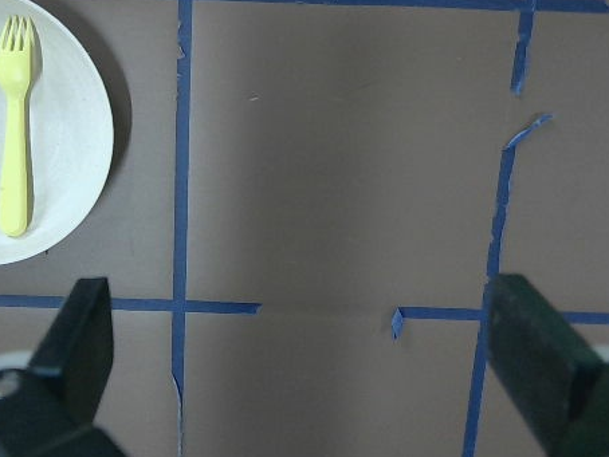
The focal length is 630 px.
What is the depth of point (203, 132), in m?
0.456
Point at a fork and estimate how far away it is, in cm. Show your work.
Position in the image: (14, 62)
Edges: (8, 235), (15, 16)
Span in the image = √((15 - 8)² + (235 - 16)²) = 219 px
Actual span ≈ 15.5 cm
Distance = focal length × actual span / span in the image = 630 × 15.5 / 219 = 44.6 cm
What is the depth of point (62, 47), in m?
0.437
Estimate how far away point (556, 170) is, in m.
0.463
